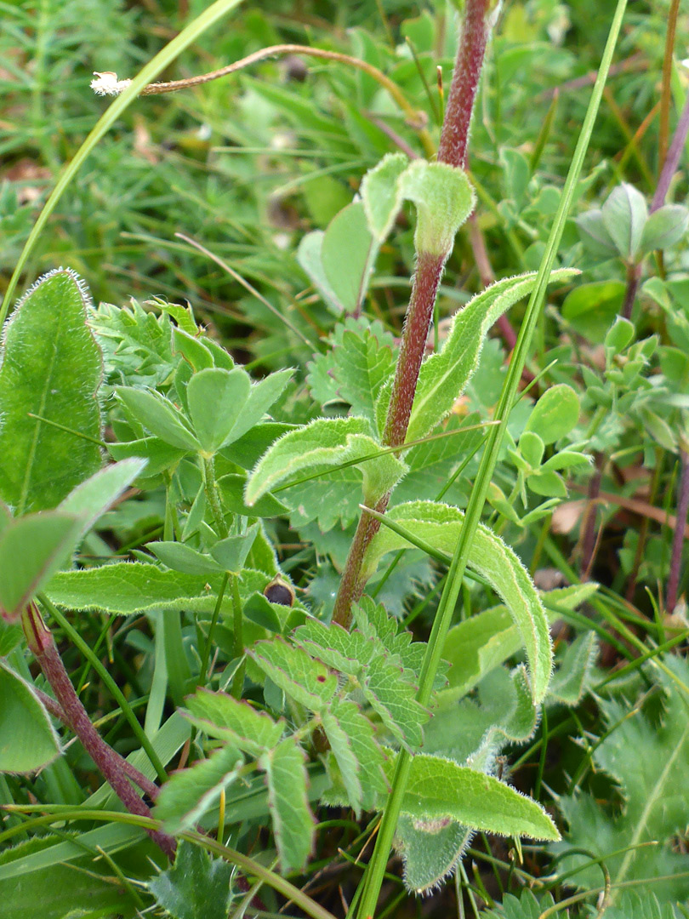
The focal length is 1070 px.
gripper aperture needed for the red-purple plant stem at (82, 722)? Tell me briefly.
The width across the red-purple plant stem at (82, 722) works out to 4 mm.
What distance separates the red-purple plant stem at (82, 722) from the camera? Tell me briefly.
Looking through the camera, the red-purple plant stem at (82, 722) is about 195 mm away.
